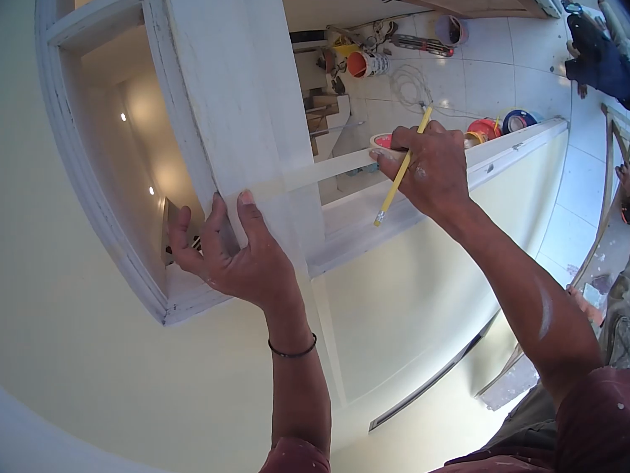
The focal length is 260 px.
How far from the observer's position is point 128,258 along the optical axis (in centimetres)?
24.2

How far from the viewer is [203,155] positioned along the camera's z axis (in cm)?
23.7

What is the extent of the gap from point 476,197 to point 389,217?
0.292 meters

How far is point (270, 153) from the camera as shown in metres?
0.263

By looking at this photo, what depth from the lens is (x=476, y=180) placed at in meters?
0.527

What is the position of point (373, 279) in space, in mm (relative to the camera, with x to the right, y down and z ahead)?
(107, 77, 457)

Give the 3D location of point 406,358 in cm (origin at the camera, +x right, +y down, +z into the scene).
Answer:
(32.7, 43.1, 80.2)

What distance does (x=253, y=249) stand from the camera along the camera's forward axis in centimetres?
25.3

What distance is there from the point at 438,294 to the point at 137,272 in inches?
27.40

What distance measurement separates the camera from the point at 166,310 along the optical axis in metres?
0.298

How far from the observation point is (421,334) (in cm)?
74.5

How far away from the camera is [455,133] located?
0.926 feet

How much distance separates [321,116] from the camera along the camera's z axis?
326.1 cm

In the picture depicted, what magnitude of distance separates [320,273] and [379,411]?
135.4cm

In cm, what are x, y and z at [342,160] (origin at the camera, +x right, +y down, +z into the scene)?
(3.4, -9.3, 30.8)
